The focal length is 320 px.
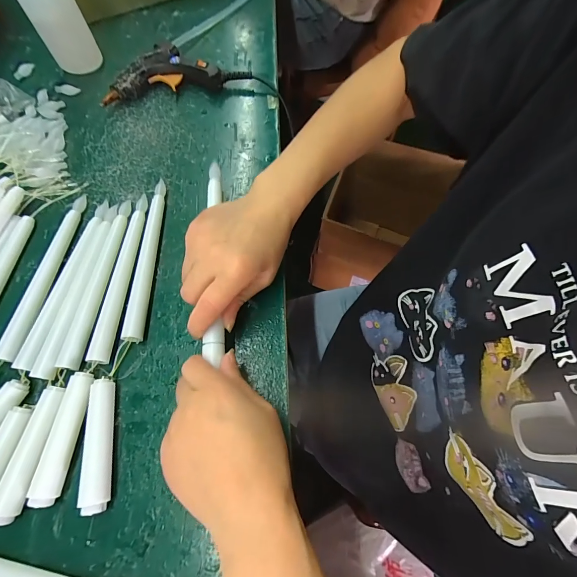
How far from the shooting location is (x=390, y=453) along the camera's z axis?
0.398 m

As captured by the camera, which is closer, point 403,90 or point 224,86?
point 403,90

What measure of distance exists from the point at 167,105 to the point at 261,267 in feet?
0.939

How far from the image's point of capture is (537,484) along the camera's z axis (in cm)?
17.3

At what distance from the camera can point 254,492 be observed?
0.584ft

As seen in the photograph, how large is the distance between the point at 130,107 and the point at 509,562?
56.1cm

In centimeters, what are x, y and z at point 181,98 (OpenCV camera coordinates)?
(-13.3, -23.6, 39.5)

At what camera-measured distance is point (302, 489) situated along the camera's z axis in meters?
0.958

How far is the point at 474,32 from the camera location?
23.0cm

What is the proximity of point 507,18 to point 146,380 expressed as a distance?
0.371m

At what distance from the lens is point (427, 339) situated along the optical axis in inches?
12.49

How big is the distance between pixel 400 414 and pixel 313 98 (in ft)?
3.303

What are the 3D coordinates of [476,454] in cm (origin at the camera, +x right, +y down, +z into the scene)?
(13.3, 11.8, 22.7)

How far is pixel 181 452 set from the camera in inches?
7.74

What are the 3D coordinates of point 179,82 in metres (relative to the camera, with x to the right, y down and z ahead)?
(-0.134, -0.254, 0.393)

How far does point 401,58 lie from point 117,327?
34.7 cm

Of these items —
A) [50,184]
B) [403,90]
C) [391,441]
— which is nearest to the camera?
[403,90]

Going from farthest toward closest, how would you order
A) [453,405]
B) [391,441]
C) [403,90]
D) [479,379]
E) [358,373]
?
[358,373] > [391,441] > [403,90] > [453,405] > [479,379]

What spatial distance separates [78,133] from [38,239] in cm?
14.5

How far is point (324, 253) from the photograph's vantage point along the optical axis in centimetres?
93.0

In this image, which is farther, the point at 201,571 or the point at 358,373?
the point at 358,373

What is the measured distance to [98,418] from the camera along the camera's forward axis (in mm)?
237

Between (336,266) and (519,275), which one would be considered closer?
(519,275)
